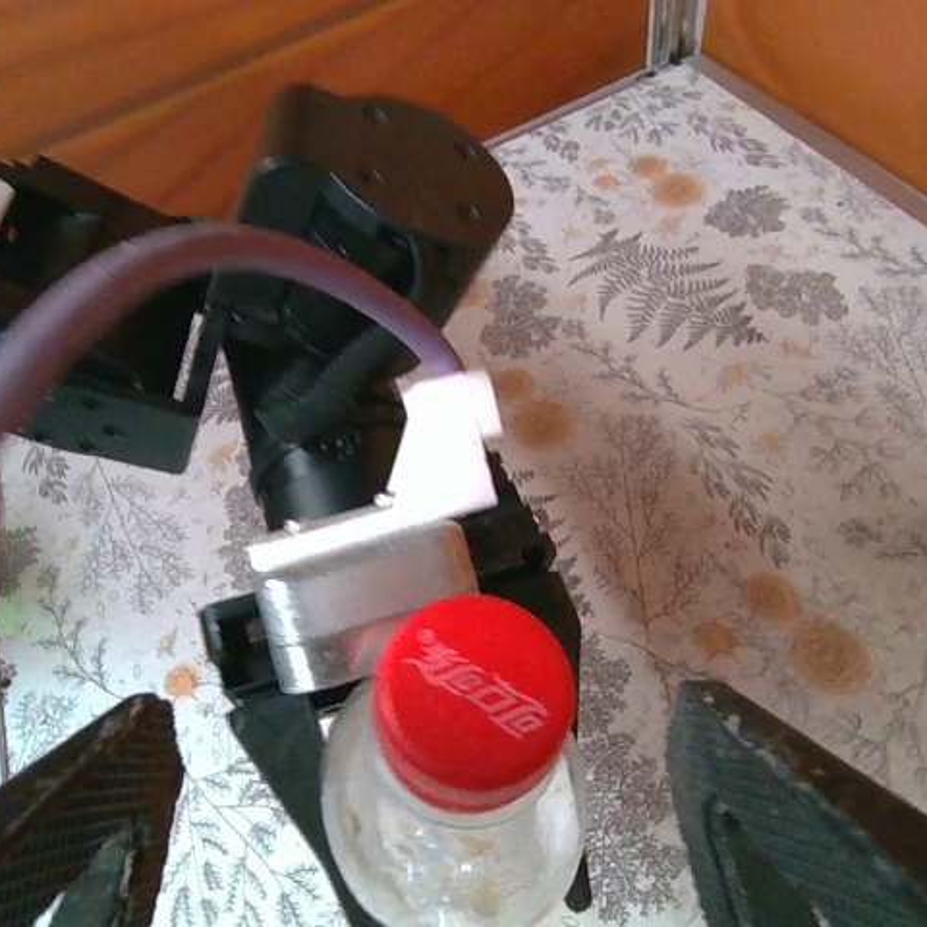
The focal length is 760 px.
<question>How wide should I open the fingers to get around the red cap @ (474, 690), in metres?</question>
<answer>0.028 m</answer>
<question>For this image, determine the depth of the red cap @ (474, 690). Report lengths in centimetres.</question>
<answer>10.4 cm</answer>
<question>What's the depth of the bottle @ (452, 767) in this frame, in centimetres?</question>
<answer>10.0 cm</answer>
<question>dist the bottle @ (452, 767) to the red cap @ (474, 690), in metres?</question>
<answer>0.011 m</answer>
